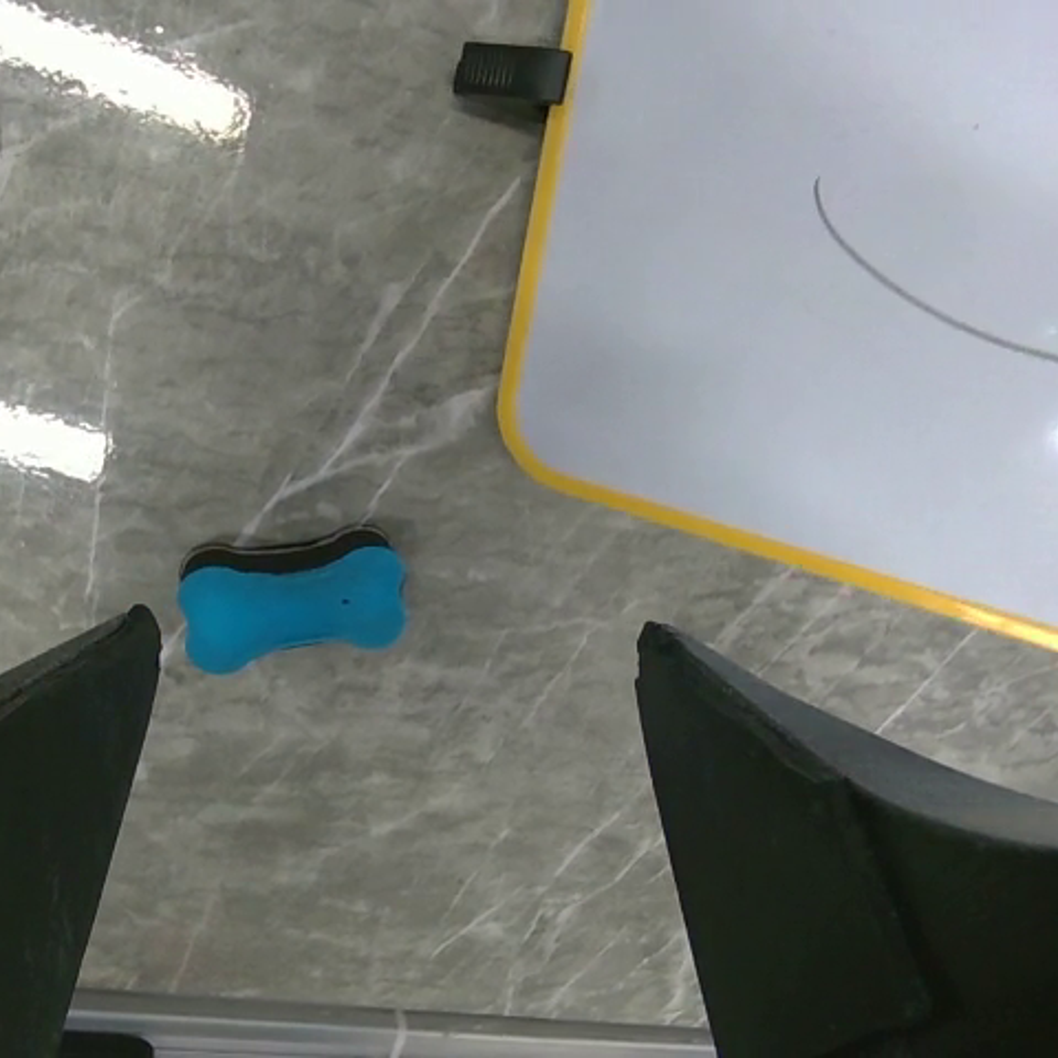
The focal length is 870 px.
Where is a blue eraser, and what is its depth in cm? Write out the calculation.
Location: (252, 605)
Endpoints: (182, 613), (401, 585)
Size in the image = √((401 − 182)² + (613 − 585)²) = 221 px
Real size ≈ 7.0 cm
Depth = focal length × real size / size in the image = 870 × 7.0 / 221 = 27.6 cm
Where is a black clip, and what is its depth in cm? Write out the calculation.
Location: (492, 71)
Endpoints: (457, 65), (567, 80)
Size in the image = √((567 − 457)² + (80 − 65)²) = 111 px
Real size ≈ 3.1 cm
Depth = focal length × real size / size in the image = 870 × 3.1 / 111 = 24.3 cm
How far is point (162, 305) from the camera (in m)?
0.257
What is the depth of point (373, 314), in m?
0.272
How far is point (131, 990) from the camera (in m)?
0.345
